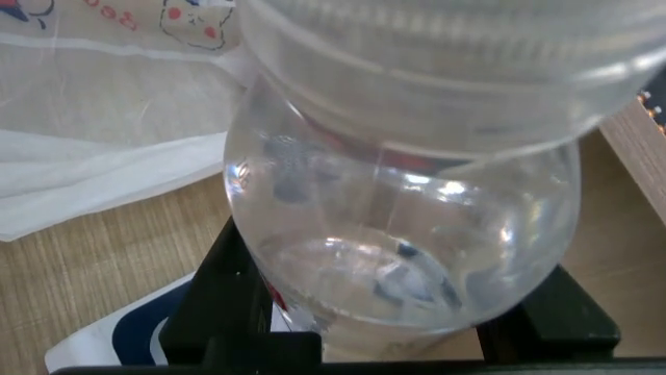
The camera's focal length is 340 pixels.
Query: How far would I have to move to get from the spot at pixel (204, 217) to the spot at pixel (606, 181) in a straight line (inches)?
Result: 12.6 in
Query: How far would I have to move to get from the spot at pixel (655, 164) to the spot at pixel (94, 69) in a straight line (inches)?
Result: 15.8 in
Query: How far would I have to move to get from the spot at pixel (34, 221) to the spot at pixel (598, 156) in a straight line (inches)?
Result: 14.4 in
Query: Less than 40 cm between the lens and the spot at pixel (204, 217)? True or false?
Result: true
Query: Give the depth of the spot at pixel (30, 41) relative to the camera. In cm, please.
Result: 23.7 cm
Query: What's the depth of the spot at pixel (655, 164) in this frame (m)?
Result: 0.218 m
